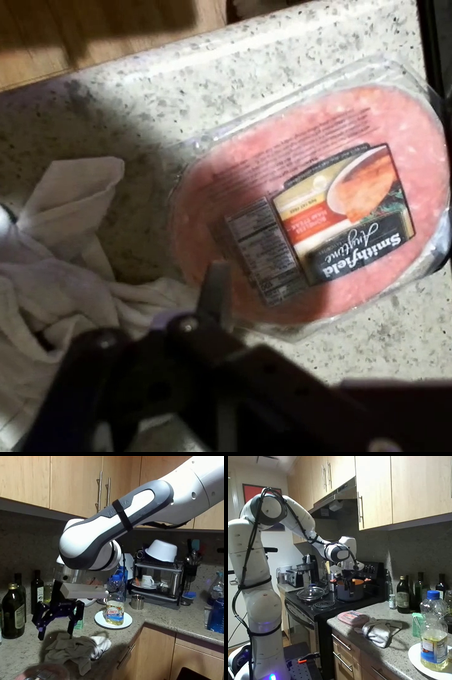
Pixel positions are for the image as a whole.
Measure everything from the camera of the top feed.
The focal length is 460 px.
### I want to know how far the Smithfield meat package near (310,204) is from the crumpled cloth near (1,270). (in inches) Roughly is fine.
About 8 in, straight-line.

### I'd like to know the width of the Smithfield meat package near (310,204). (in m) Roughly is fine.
roughly 0.22 m

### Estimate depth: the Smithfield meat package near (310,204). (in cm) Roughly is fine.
Close to 34 cm.

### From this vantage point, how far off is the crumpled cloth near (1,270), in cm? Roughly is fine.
Approximately 26 cm.

